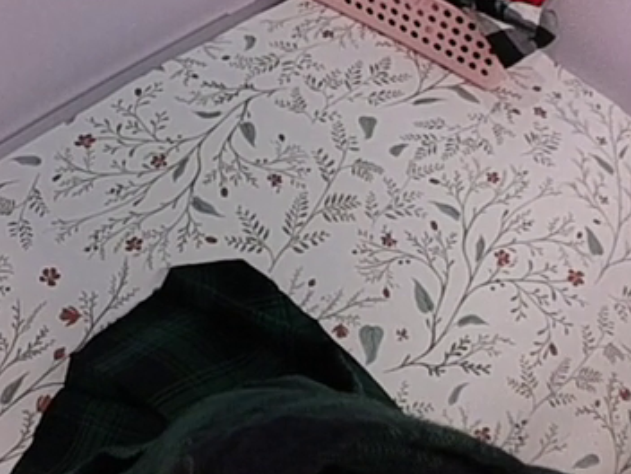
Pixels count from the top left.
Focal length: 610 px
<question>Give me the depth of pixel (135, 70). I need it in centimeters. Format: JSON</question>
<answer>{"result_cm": 59.3}</answer>
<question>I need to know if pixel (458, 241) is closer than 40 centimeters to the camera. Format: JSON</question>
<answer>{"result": false}</answer>
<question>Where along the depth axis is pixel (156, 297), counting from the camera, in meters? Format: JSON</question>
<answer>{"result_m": 0.435}</answer>
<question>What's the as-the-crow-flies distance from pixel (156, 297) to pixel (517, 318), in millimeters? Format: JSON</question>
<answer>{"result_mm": 295}</answer>
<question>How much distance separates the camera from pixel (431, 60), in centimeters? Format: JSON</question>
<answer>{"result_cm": 66.1}</answer>
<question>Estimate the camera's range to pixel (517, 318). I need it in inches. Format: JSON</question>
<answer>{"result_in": 19.7}</answer>
